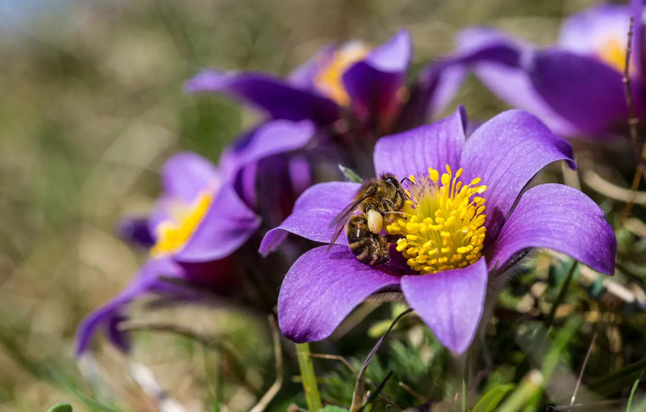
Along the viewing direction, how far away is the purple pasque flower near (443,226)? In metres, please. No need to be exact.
0.13 m
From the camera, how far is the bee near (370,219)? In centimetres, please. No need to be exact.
13 cm
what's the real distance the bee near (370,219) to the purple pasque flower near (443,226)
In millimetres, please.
11 mm
